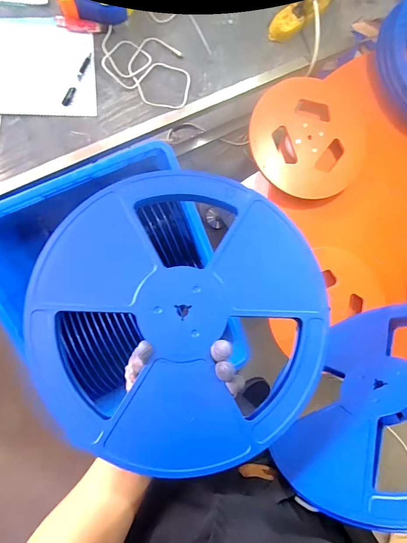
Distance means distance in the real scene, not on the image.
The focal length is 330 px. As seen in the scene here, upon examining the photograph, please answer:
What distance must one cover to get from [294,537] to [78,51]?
36.76 inches

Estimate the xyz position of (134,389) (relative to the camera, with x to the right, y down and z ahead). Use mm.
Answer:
(-72, 122, 344)

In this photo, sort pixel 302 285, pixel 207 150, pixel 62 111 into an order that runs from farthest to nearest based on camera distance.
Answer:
pixel 207 150, pixel 62 111, pixel 302 285

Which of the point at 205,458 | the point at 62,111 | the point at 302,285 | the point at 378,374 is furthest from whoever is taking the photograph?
the point at 62,111

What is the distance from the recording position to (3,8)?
0.741 m

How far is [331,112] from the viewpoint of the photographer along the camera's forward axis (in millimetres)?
786

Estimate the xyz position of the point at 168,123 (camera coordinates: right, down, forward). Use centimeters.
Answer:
(-8.4, -35.7, 80.4)

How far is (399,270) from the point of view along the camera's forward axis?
3.150ft

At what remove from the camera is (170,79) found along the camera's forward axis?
79.8 cm

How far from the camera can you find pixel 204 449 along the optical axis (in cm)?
33.9

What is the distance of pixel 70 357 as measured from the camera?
35.6 centimetres

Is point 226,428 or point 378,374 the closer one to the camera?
point 226,428

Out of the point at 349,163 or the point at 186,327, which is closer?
the point at 186,327

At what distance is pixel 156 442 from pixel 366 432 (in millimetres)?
238

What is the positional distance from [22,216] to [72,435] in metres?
0.635

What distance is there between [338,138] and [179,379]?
67.8 centimetres

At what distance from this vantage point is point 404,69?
79.2cm

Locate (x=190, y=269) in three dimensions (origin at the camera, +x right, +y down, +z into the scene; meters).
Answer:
(-0.015, -0.003, 0.374)

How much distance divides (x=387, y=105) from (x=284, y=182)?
36.9cm

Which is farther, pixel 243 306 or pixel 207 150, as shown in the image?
pixel 207 150

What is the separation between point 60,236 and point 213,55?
2.284 ft

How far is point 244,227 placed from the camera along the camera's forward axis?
0.384 metres

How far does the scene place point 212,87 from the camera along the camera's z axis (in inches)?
31.91
